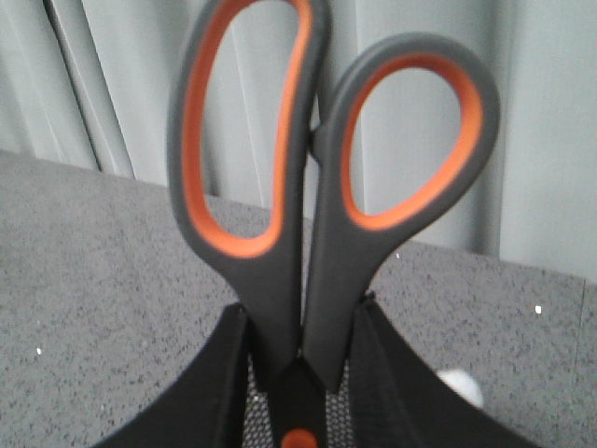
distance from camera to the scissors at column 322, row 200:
4 in
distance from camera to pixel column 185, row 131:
4 in
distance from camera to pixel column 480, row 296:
13 in
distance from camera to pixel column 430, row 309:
13 in
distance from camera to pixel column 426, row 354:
11 in
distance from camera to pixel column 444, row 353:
11 in
